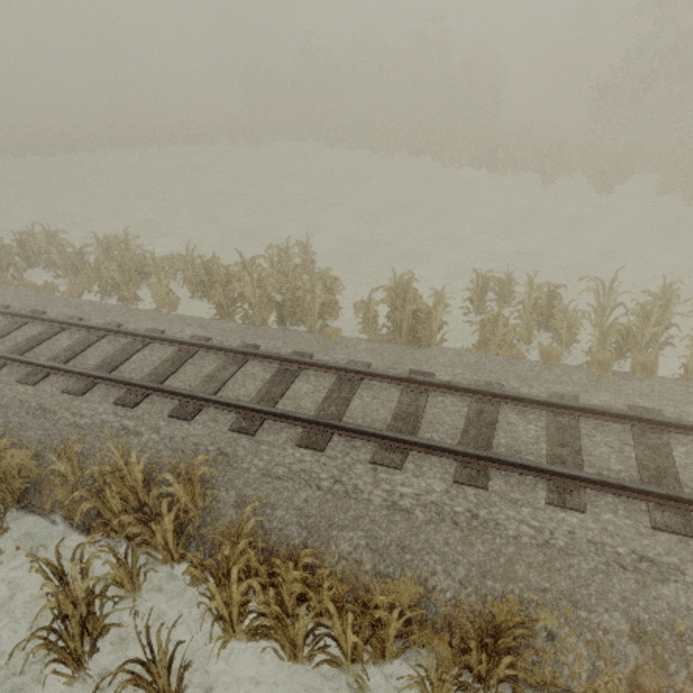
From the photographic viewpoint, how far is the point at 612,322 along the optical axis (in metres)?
11.6

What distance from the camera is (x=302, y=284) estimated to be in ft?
38.7

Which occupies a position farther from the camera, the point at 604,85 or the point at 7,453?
the point at 604,85

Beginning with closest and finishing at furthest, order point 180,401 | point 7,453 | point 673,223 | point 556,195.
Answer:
point 7,453, point 180,401, point 673,223, point 556,195

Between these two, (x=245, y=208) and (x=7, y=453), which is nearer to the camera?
(x=7, y=453)

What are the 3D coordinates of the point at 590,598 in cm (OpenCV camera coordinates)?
(275, 282, 590)

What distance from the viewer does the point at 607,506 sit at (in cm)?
675

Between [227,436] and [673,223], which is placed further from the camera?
[673,223]

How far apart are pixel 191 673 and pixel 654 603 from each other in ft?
17.9

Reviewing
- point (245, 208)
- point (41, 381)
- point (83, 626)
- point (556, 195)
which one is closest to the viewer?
point (83, 626)

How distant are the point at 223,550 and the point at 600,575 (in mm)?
4372

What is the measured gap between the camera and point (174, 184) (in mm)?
29090

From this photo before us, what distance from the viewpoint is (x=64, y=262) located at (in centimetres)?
1595

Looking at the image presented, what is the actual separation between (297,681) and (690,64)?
78.3ft

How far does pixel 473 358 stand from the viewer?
1009cm

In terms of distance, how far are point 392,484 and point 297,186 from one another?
23.0 metres

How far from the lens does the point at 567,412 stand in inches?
324

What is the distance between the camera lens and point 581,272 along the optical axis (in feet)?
50.5

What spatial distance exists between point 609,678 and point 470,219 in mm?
17221

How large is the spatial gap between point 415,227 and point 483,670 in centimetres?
1671

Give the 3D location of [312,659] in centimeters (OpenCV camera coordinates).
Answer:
(-40, 362, 607)
